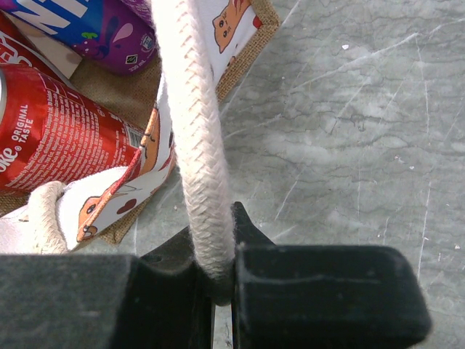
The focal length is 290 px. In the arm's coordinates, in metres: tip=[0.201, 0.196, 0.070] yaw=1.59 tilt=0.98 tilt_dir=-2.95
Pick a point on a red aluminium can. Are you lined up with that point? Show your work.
Red aluminium can: pixel (59, 136)
Spot straight below the gripper: (254, 201)
Gap right in the image ≈ -0.074 m
Gap up in the image ≈ 0.032 m
Image right, in the arm's axes = (cos(yaw), sin(yaw)) = (cos(1.59), sin(1.59)) = (-0.019, 1.000)
Image up, in the arm's axes = (-sin(yaw), cos(yaw)) = (-1.000, -0.019)
Move = gap right × image right + gap up × image up = -0.074 × (-0.019, 1.000) + 0.032 × (-1.000, -0.019) = (-0.031, -0.075) m
Target = tip + move = (0.201, 0.196) + (-0.031, -0.075) = (0.170, 0.121) m
Distance to move = √((-0.031)² + (-0.075)²) = 0.081 m
Lined up (within 0.02 m)? 0.081 ≥ 0.02, so no
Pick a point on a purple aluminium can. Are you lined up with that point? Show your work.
Purple aluminium can: pixel (104, 32)
Spot straight below the gripper: (254, 201)
Gap right in the image ≈ -0.088 m
Gap up in the image ≈ 0.109 m
Image right, in the arm's axes = (cos(yaw), sin(yaw)) = (cos(1.59), sin(1.59)) = (-0.019, 1.000)
Image up, in the arm's axes = (-sin(yaw), cos(yaw)) = (-1.000, -0.019)
Move = gap right × image right + gap up × image up = -0.088 × (-0.019, 1.000) + 0.109 × (-1.000, -0.019) = (-0.107, -0.090) m
Target = tip + move = (0.201, 0.196) + (-0.107, -0.090) = (0.094, 0.106) m
Distance to move = √((-0.107)² + (-0.090)²) = 0.140 m
Lined up (within 0.02 m)? 0.140 ≥ 0.02, so no
